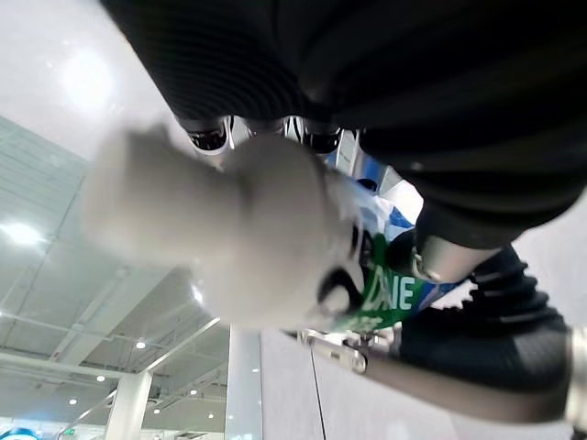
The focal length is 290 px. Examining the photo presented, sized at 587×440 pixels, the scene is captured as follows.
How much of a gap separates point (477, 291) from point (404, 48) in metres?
0.139

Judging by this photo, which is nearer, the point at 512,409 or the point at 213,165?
the point at 213,165

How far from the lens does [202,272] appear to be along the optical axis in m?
0.074

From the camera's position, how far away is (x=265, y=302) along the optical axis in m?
0.075

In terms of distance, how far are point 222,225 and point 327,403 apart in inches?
38.32

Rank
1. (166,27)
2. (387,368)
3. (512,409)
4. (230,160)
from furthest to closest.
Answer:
1. (387,368)
2. (512,409)
3. (230,160)
4. (166,27)

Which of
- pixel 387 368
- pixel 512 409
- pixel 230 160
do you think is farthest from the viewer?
pixel 387 368

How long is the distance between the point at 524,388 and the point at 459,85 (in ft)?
0.432

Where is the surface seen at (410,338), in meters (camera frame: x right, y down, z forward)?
(0.061, 0.056, 0.158)

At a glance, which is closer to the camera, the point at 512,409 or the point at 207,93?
the point at 207,93

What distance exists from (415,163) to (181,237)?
0.056 m

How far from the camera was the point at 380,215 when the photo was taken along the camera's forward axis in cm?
11.6

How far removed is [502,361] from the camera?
12.7 centimetres

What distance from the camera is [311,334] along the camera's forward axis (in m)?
0.182

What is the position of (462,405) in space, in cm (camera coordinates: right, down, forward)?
(7.5, 7.8, 13.3)

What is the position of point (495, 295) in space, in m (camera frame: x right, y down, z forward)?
(0.095, 0.028, 0.139)

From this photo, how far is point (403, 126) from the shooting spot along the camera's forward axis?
0.062m

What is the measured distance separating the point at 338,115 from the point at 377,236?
0.184ft

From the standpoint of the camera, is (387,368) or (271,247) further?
(387,368)

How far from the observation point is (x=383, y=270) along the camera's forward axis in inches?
4.48

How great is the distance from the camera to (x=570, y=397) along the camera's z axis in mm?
111

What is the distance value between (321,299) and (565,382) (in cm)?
11.0

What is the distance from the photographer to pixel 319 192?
0.082 m
